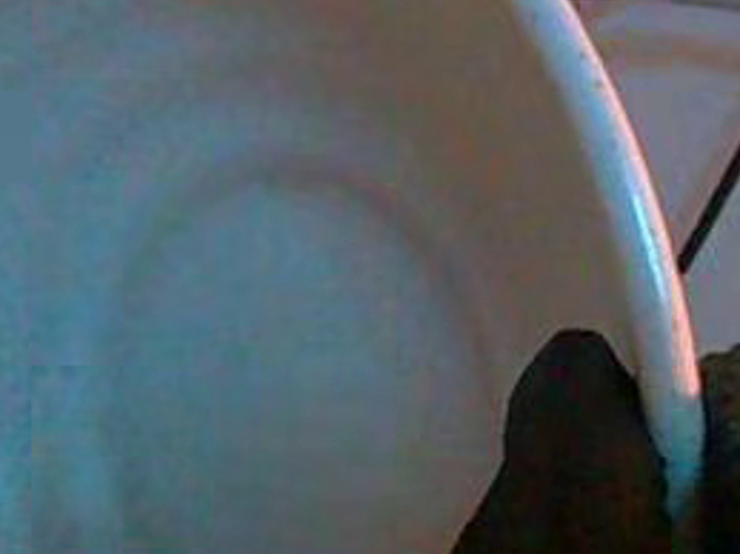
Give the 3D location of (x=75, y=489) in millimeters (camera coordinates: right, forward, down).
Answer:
(-40, 167, 30)

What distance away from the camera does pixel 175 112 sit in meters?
0.151

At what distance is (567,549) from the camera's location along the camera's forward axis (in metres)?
0.067

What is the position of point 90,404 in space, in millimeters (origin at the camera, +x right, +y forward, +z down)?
(-38, 166, 18)

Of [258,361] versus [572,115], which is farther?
[258,361]

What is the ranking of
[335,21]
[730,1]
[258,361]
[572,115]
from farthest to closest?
[730,1] > [258,361] > [335,21] > [572,115]

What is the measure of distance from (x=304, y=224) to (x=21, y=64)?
1.77 inches

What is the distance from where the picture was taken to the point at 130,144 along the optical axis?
156 millimetres

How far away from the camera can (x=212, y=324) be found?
0.501ft

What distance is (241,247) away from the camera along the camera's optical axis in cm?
14.9

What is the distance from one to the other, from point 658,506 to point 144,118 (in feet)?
0.329

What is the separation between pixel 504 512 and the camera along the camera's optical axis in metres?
0.072

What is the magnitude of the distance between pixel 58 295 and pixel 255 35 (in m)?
0.052

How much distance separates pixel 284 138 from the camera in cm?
14.2

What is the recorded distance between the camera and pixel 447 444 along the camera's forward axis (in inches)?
5.06

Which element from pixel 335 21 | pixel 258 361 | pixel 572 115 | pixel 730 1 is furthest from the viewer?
pixel 730 1

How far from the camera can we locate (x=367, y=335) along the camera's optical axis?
0.136 m

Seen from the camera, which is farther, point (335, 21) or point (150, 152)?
point (150, 152)

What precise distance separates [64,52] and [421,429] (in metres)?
0.068

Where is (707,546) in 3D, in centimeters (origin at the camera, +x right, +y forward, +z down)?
(2.3, 7.4, 1.8)

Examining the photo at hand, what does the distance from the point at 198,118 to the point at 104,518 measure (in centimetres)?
5.8
